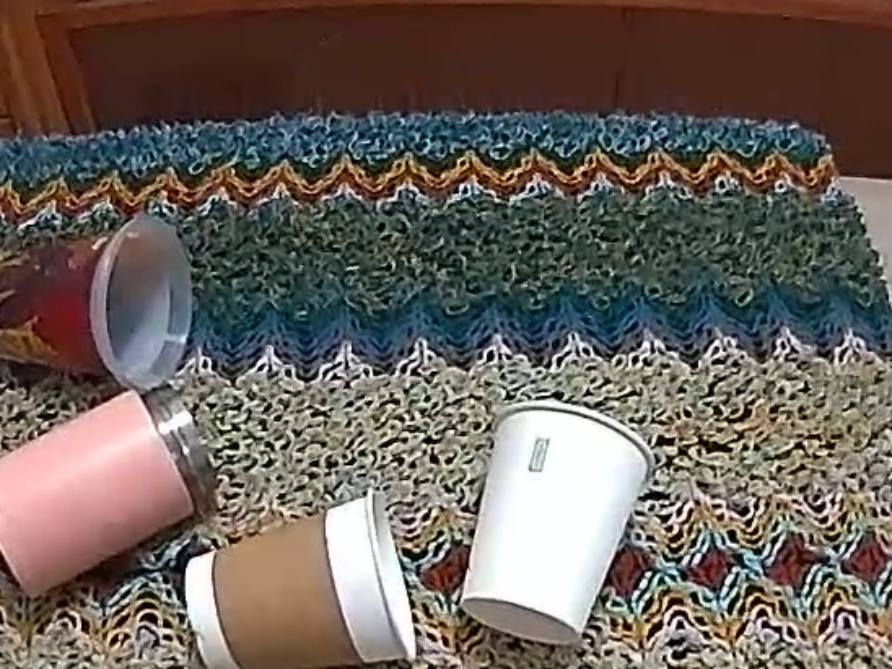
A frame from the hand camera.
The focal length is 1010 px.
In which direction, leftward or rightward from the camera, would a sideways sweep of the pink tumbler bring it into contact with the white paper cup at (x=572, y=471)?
Rightward
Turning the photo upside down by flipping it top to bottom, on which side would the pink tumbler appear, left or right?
Left
